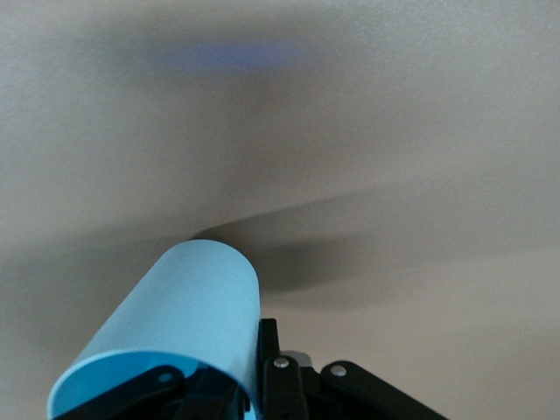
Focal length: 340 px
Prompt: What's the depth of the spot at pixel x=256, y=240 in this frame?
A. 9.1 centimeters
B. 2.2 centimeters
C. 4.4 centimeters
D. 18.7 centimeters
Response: D. 18.7 centimeters

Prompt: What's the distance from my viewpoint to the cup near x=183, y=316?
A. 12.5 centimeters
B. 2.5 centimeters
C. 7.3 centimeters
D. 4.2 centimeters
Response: A. 12.5 centimeters

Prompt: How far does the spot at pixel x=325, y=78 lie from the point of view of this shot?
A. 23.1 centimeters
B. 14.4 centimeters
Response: B. 14.4 centimeters

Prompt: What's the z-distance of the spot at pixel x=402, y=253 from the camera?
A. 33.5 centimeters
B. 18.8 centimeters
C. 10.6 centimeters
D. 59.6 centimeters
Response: B. 18.8 centimeters

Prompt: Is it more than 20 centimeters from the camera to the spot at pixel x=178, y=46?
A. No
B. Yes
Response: A. No

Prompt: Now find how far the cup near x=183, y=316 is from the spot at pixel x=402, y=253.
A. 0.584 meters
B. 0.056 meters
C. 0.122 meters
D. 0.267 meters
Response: C. 0.122 meters

